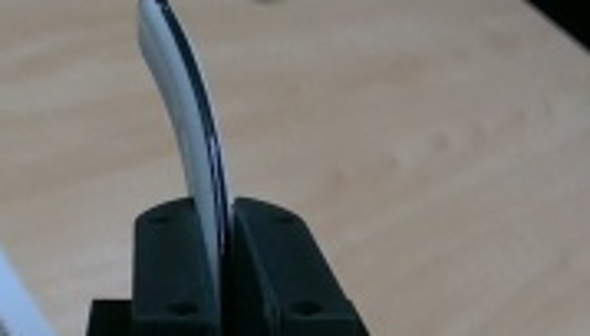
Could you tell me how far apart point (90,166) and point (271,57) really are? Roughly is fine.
About 15 cm.
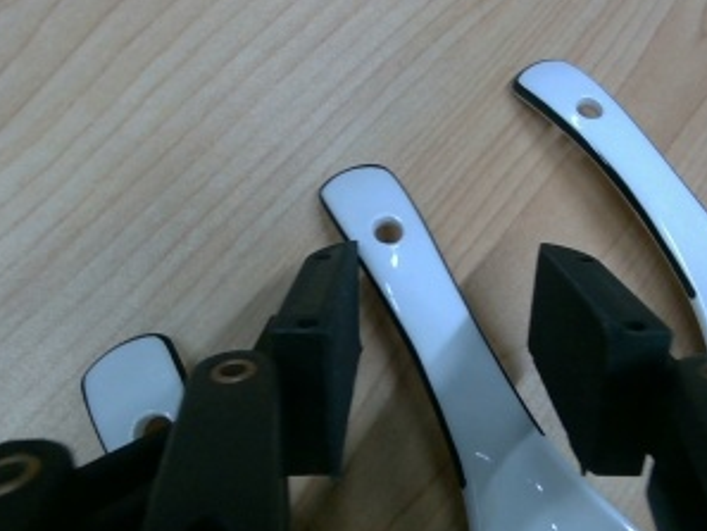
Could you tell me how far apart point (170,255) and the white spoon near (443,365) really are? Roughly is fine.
About 6 cm.
